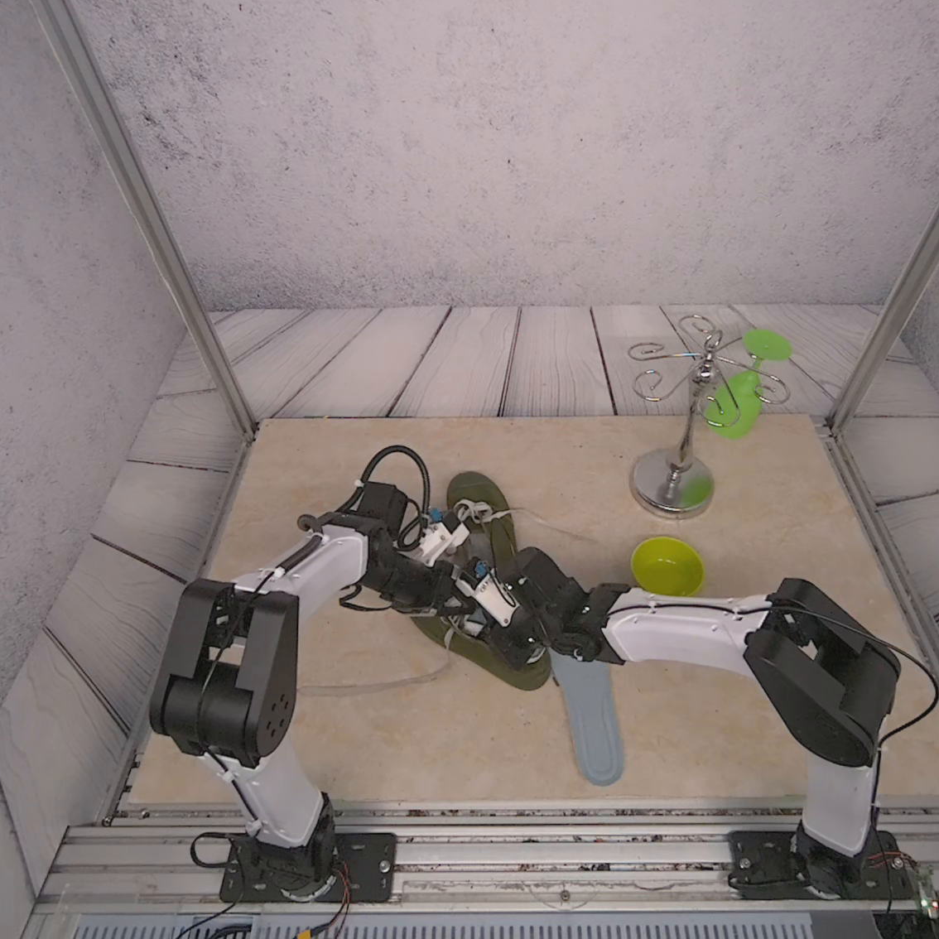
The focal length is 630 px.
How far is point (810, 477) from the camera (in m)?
1.156
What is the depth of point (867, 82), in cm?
82.4
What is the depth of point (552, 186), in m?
0.925
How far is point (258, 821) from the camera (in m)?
0.593
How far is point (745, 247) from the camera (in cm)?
99.7
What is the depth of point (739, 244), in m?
0.992
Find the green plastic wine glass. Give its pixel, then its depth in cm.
(740, 411), 102.5 cm
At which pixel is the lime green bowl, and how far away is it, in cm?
(671, 567), 98.7 cm
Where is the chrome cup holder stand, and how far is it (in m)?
(672, 484), 1.120 m
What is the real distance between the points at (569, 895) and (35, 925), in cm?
61.6
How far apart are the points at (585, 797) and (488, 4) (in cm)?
99.3
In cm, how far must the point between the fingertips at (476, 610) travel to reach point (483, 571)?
10.8
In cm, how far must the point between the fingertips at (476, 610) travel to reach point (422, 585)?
11.0
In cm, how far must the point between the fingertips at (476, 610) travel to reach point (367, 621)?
19.7
